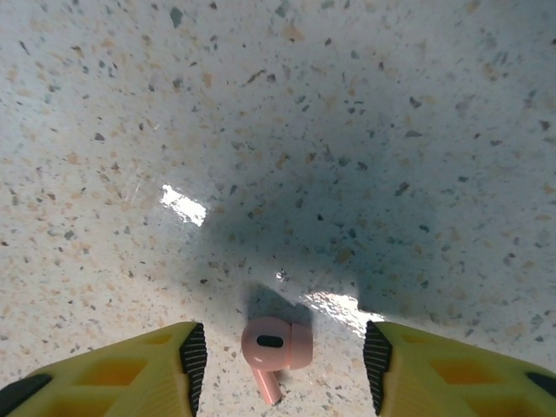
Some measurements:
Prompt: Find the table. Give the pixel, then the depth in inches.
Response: [261, 131], 4 in

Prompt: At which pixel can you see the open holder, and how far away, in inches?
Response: no open holder in this image

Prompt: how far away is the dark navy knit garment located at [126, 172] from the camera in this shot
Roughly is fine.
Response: no dark navy knit garment in this image

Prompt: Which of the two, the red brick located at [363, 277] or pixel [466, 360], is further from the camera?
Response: not in view

